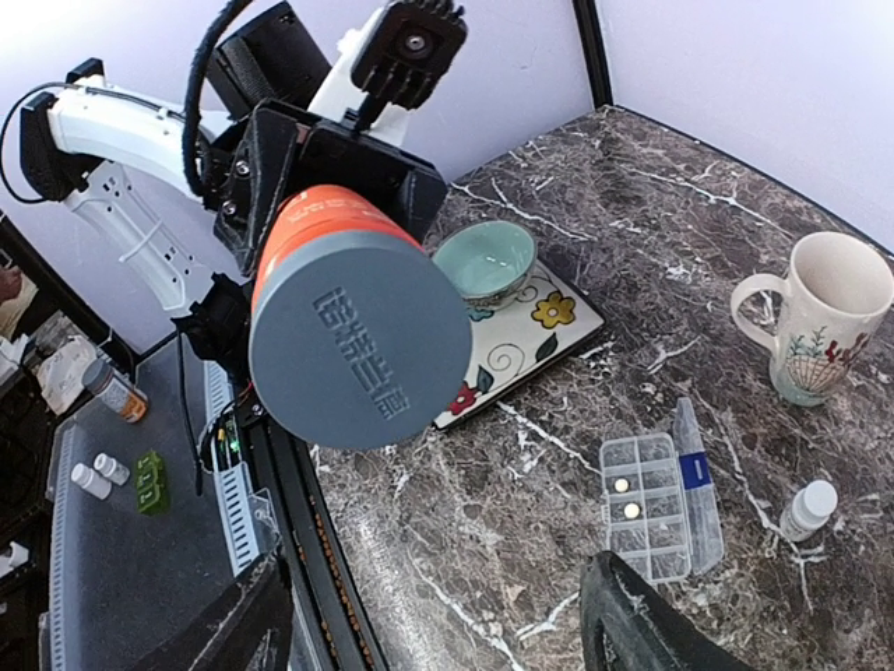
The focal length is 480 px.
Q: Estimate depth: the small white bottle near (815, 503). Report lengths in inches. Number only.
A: 9.9
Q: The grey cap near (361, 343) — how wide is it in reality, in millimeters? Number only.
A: 49
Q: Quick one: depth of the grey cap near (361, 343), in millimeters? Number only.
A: 102
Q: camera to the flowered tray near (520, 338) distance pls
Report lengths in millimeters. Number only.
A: 500
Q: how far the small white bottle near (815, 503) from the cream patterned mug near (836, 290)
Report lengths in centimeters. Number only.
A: 18.2
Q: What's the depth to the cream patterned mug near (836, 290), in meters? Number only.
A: 0.306
